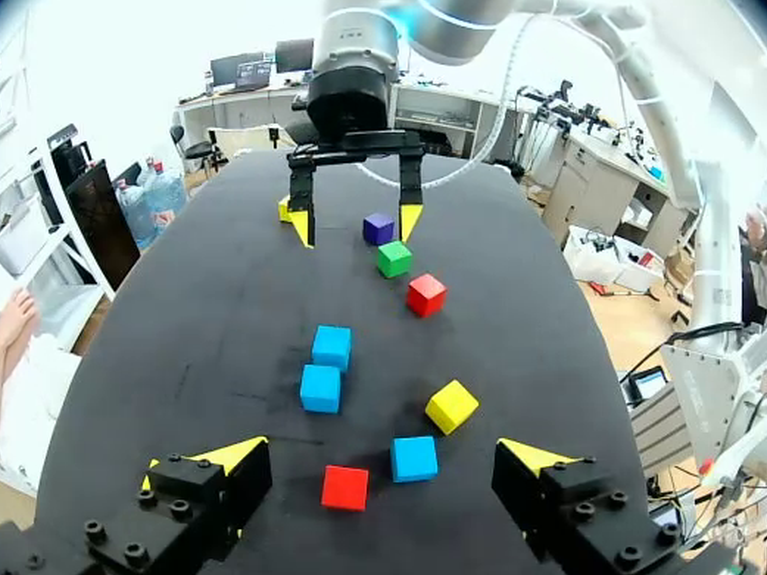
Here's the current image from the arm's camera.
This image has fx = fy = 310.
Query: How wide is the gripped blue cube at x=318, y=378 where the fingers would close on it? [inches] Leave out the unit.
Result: 1.3
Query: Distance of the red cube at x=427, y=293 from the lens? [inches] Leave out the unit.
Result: 12.7
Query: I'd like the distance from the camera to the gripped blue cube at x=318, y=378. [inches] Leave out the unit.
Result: 9.9
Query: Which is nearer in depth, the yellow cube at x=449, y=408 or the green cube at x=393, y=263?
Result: yellow cube
